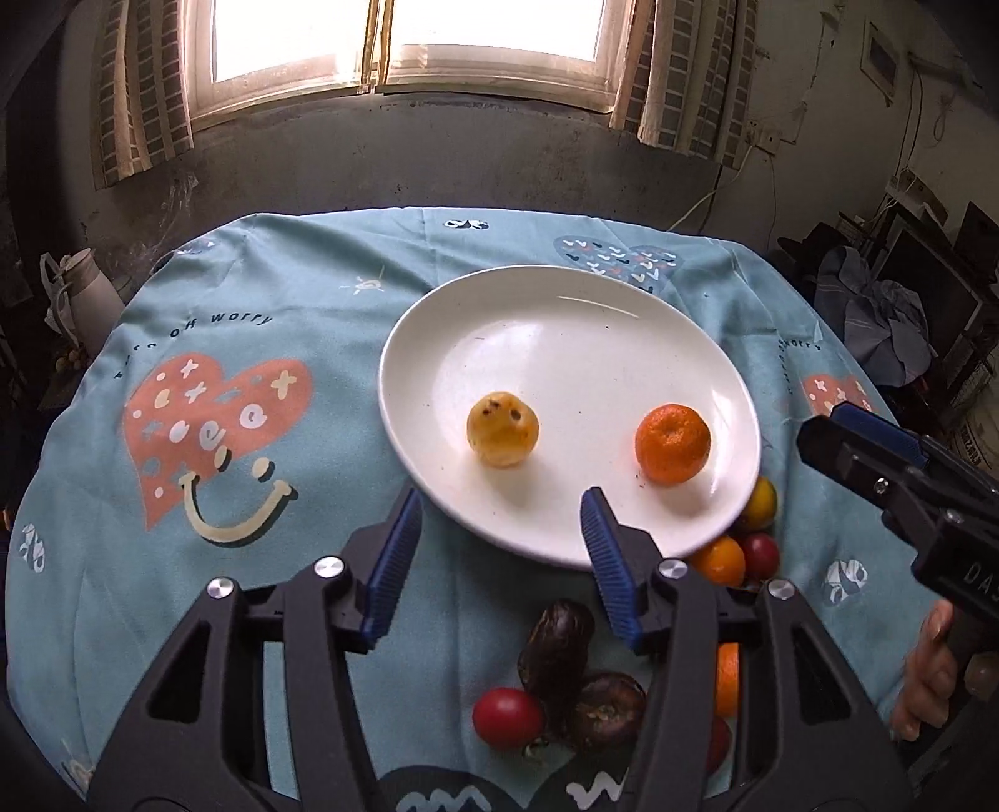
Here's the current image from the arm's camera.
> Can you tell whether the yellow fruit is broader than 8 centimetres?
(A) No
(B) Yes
A
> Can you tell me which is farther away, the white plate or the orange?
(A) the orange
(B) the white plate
B
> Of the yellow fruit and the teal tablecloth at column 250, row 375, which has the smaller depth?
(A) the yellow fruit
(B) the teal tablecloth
A
